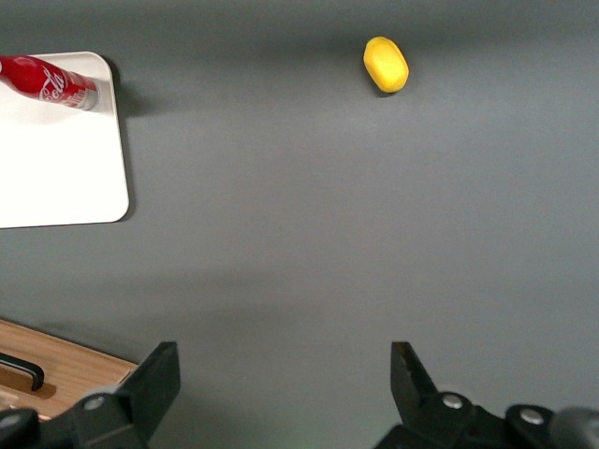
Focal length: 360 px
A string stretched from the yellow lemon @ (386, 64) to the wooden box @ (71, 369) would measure sixty-nine centimetres.
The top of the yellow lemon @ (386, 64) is five centimetres above the work surface.
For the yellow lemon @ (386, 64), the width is five centimetres.
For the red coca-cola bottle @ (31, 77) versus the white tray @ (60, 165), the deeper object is the white tray.
